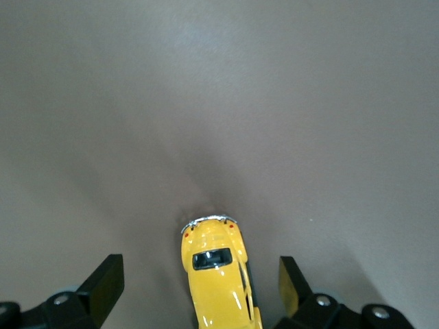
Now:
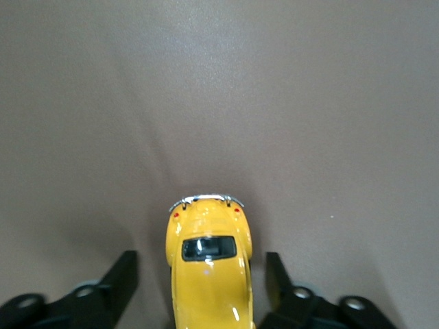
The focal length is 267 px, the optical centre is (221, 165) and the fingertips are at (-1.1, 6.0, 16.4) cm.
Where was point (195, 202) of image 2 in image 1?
[199, 223]
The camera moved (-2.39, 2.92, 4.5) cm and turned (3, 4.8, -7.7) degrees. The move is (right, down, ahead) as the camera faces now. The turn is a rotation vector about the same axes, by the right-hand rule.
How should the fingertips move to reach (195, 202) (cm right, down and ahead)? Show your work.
In image 1: (199, 223)
Lens distortion: small
Corrected for the turn = (199, 223) rotated by (-3, -4.8, 7.7) degrees = (167, 233)
Shift in y = 233 - 202 = 31 px
Pixels from centre = 233 - 165 = 68 px
Depth = (focal length × move down - pixels from centre × move ahead) / shift = (267 × 2.92 - 68 × 4.5) / 31 = (779.64 - 306) / 31 = 473.64 / 31 = 15.3 cm
Right of the camera = (x - centre x) × depth / focal length = (195 - 221) × 15.3 / 267 = -1.5 cm
Down from the camera = (y - centre y) × depth / focal length = (202 - 165) × 15.3 / 267 = 2.1 cm
From the fingertips = (right, down, depth) - fingertips = (-1.5, 2.1, 15.3) - (-1.1, 6.0, 16.4) = (-0.4, -3.9, -1.1) cm
Between the fingers? no
